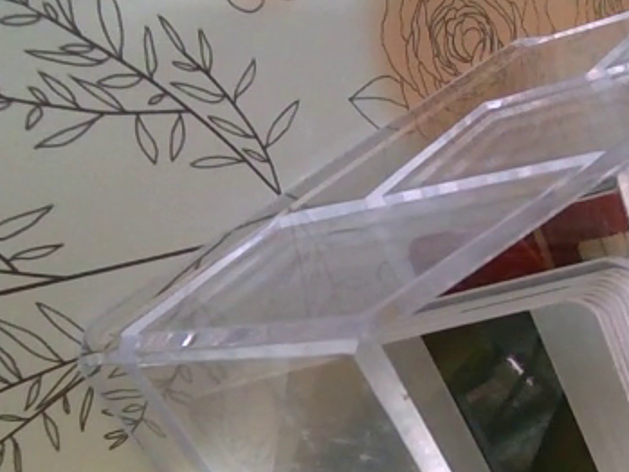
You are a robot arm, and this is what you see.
direct distance the surface at (177, 386)–the surface at (408, 150) (centimetres): 5.0
camera range to the surface at (408, 150) (centimetres): 11.0
range to the surface at (273, 40) (centimetres): 10.8
the surface at (164, 103) camera distance (centimetres): 10.1
camera depth of the surface at (345, 58) (centimetres): 11.4
the surface at (188, 204) depth (centimetres): 10.3
the surface at (177, 386) distance from lens (centimetres): 9.2
camera depth of the surface at (103, 323) (centimetres): 9.8
